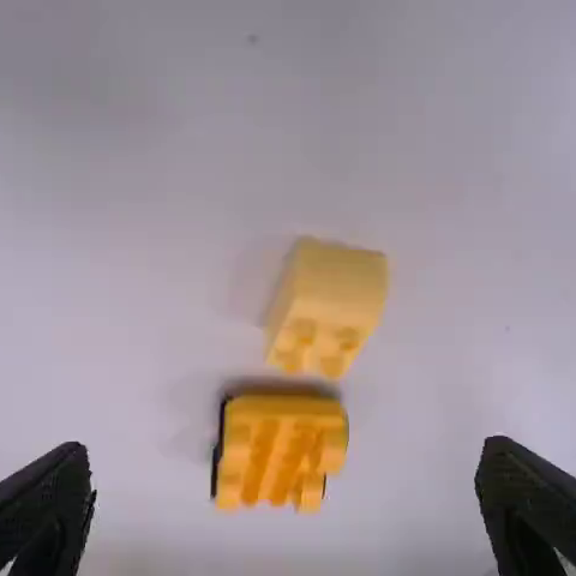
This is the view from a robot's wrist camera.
* **fingertip plane to the studded block located at [335, 288] (m):** 0.07
* **the studded block located at [335, 288] side relative to gripper (left/right):** right
